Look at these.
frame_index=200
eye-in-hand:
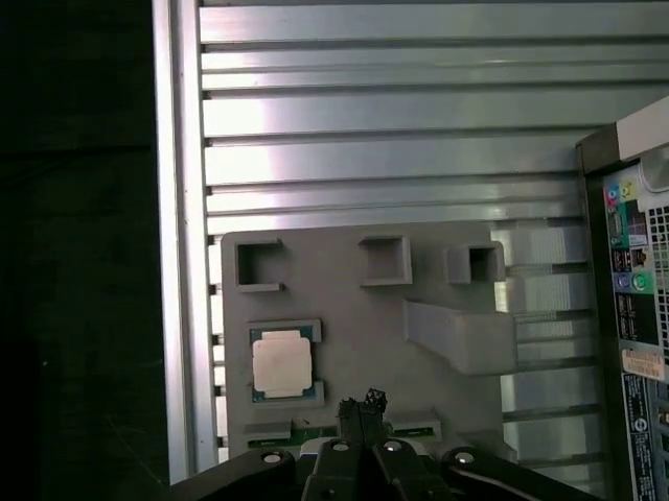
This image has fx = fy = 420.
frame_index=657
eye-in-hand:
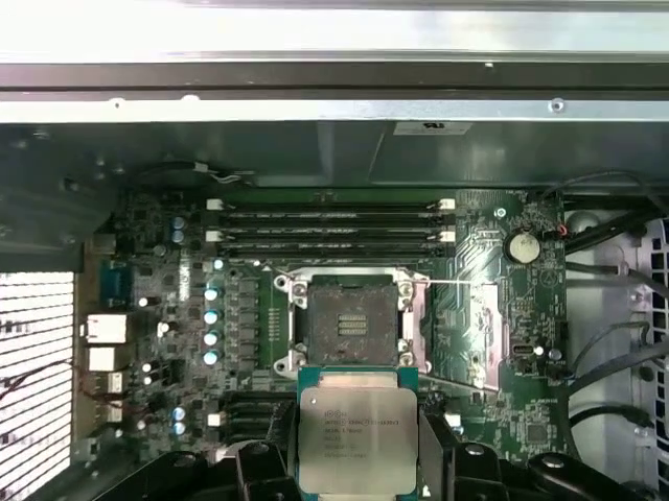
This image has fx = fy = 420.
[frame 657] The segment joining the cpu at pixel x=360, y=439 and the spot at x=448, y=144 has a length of 132 mm.
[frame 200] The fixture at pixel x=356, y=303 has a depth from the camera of 329 mm.
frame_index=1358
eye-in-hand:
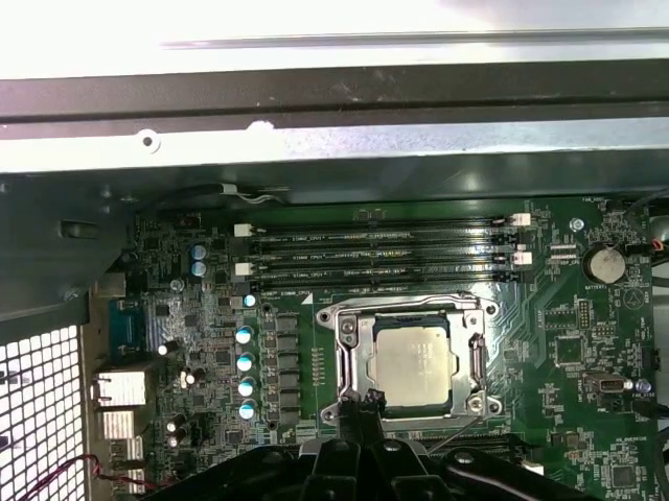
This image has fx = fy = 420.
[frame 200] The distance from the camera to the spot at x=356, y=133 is 344 mm.
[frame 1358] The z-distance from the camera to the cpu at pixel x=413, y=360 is 228 mm.
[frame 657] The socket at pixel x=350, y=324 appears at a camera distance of 272 mm.
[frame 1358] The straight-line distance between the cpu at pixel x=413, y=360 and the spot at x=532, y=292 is 80 mm.
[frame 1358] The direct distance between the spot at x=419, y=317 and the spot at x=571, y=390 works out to 101 mm.
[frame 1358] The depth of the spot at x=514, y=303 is 238 mm.
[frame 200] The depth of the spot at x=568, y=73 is 358 mm.
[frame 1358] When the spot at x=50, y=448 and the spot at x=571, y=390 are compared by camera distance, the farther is the spot at x=571, y=390.
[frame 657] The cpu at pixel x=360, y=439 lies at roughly 150 mm from the camera.
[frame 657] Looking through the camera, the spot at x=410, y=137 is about 179 mm away.
